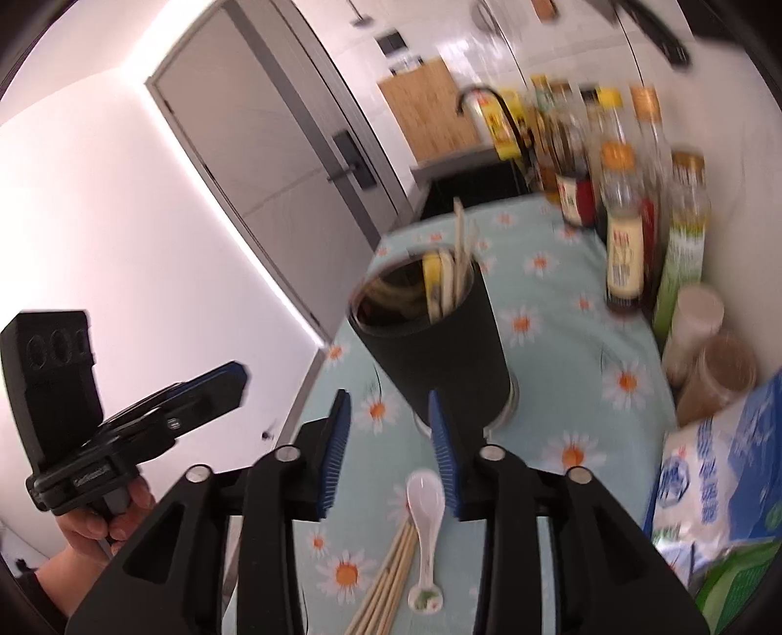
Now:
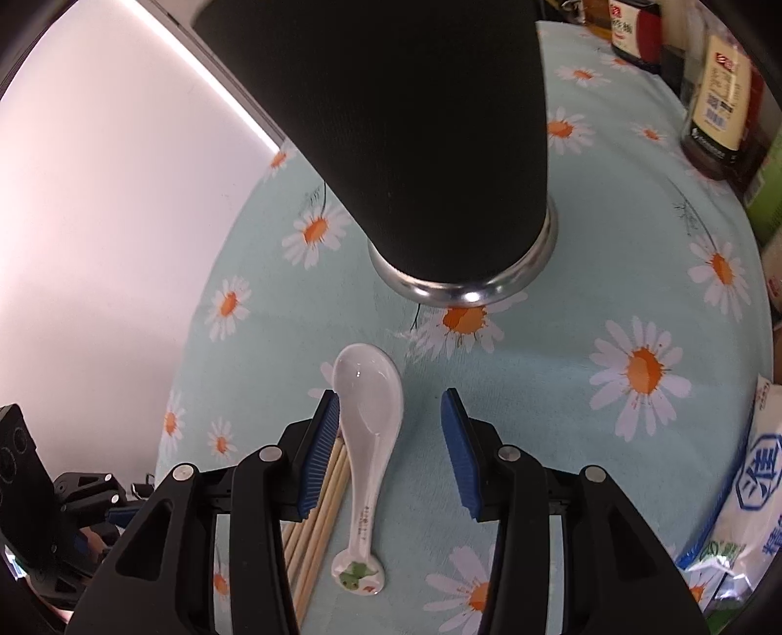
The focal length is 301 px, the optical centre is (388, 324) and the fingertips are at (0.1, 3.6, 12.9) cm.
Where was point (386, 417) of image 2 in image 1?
[437, 506]
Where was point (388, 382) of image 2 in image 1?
[435, 487]
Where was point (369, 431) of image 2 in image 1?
[427, 515]
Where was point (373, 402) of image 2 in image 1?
[428, 498]
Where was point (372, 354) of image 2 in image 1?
[428, 474]
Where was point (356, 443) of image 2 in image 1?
[421, 523]
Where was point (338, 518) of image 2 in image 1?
[411, 568]
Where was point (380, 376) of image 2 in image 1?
[430, 484]
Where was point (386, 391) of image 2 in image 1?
[434, 491]
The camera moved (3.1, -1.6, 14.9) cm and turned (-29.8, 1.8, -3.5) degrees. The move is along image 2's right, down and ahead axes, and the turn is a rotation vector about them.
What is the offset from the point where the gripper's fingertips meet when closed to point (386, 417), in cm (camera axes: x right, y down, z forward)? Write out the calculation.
In image 1: (437, 506)
Lens distortion: too large to triangulate
Depth by eye ≈ 13.8 cm
Right of the camera = (x - centre x) * depth / focal length = (386 - 388) * 13.8 / 301 = -0.1 cm
Down from the camera = (y - centre y) * depth / focal length = (417 - 324) * 13.8 / 301 = 4.3 cm
Offset = (right, down, depth) - fingertips = (-0.1, 4.3, 13.8) - (0.1, 3.6, 12.9) = (-0.2, 0.7, 0.9) cm
Between the fingers? maybe
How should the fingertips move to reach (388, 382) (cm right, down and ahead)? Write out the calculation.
In image 1: (435, 487)
Lens distortion: too large to triangulate
Depth by eye ≈ 13.4 cm
Right of the camera = (x - centre x) * depth / focal length = (388 - 388) * 13.4 / 301 = 0.0 cm
Down from the camera = (y - centre y) * depth / focal length = (382 - 324) * 13.4 / 301 = 2.6 cm
Offset = (right, down, depth) - fingertips = (0.0, 2.6, 13.4) - (0.1, 3.6, 12.9) = (-0.1, -1.0, 0.5) cm
Between the fingers? maybe
